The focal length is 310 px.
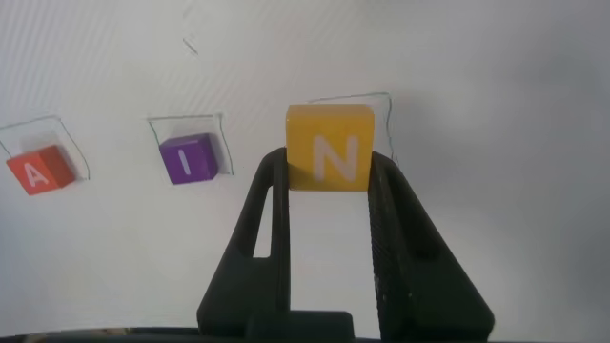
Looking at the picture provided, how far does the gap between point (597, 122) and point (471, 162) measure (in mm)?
73

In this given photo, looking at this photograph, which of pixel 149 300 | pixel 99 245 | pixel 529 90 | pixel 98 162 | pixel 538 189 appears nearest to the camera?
pixel 529 90

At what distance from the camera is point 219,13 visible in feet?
0.59

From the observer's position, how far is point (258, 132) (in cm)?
20.7

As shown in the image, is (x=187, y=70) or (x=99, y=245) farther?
(x=99, y=245)

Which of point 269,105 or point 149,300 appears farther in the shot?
point 149,300

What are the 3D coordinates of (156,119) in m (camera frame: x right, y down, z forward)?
(-0.099, -0.038, 0.209)

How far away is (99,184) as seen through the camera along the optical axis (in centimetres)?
23.5

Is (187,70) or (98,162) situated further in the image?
(98,162)

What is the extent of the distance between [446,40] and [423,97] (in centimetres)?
3.3

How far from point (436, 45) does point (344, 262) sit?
16.5 centimetres

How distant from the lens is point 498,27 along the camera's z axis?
6.65 inches

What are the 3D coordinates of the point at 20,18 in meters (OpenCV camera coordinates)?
(-0.175, -0.097, 0.190)

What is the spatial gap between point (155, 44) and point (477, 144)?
212mm

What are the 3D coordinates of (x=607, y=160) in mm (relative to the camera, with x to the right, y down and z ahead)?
(193, -9, 193)

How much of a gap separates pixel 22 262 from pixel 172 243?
0.15 m

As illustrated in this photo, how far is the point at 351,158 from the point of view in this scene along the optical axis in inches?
4.49

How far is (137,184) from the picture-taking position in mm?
232

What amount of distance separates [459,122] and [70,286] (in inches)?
14.05

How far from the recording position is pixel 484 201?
213 millimetres

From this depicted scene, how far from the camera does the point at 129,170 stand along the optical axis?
0.23 metres

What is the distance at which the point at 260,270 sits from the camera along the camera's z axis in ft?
0.26

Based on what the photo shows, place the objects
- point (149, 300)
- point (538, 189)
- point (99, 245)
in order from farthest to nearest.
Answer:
point (149, 300)
point (99, 245)
point (538, 189)
